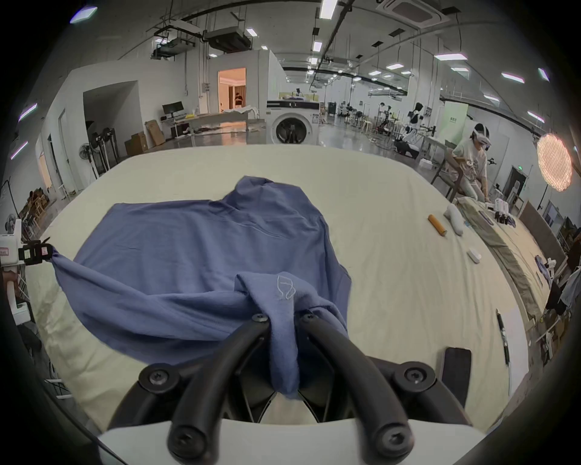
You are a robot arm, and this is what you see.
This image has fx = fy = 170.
- depth to pixel column 215, row 337 (inches): 4.7
- direct distance pixel column 339, row 161–pixel column 215, row 337 (inches): 28.5
- pixel column 406, row 199 depth from viewpoint (inches): 18.3
- pixel column 391, row 147 camera distance (inches): 162.0
